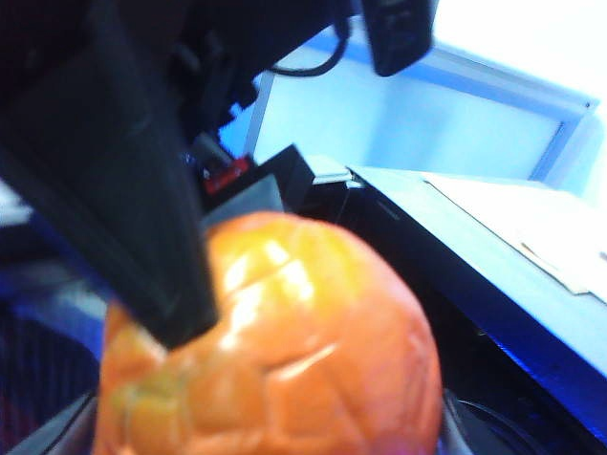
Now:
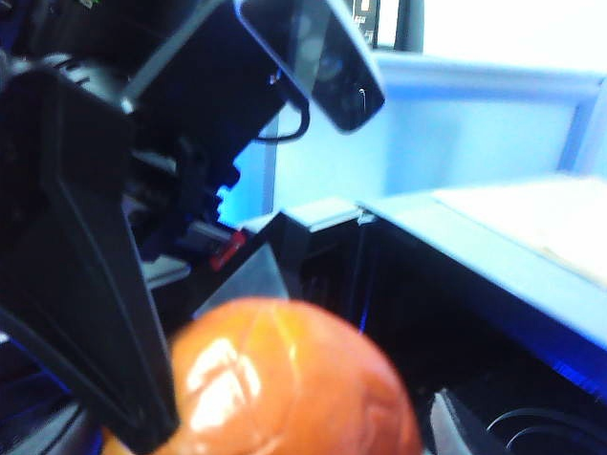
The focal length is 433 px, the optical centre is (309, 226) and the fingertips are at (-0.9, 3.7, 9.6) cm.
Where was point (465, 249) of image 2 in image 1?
[447, 231]
